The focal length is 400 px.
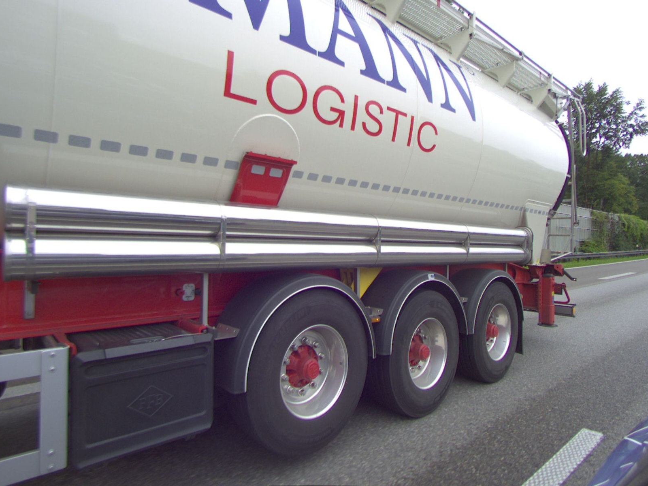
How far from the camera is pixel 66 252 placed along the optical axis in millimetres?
2105

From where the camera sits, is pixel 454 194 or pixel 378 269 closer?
pixel 378 269

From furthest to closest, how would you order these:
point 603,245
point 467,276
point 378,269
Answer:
point 603,245 > point 467,276 > point 378,269

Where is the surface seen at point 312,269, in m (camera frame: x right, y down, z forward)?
(-0.08, 0.18, 2.97)

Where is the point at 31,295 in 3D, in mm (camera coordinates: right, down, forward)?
(-1495, 259, 2024)

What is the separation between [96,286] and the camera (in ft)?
7.20

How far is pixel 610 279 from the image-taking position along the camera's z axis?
1594 centimetres

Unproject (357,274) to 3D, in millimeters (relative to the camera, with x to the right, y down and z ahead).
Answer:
(294, 270, 3606)

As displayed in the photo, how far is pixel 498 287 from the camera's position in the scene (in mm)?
4330

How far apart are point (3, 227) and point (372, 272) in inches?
106

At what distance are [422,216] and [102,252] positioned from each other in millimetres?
2756

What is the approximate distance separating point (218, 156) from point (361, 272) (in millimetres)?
1883

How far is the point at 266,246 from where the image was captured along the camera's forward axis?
2389 millimetres

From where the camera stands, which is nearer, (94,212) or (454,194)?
(94,212)

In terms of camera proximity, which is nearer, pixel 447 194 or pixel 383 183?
pixel 383 183

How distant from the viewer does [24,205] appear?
187 centimetres

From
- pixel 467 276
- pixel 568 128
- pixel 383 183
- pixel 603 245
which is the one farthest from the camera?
pixel 603 245

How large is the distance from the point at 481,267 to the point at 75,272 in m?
3.91

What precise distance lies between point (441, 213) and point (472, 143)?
699 millimetres

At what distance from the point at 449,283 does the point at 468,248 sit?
1.31 ft

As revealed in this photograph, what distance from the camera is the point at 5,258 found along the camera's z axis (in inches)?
76.4

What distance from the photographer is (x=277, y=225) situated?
2459mm

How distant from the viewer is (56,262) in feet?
6.79
